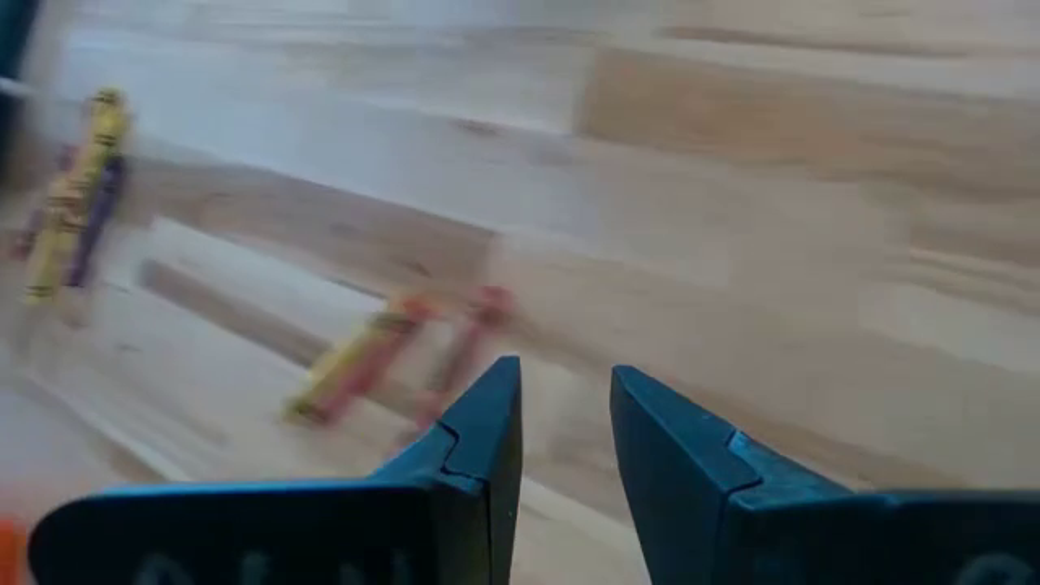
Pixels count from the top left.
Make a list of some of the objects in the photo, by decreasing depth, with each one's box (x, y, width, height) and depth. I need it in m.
purple crayon: [65, 156, 60, 132]; 0.340 m
yellow crayon: [286, 297, 122, 122]; 0.240 m

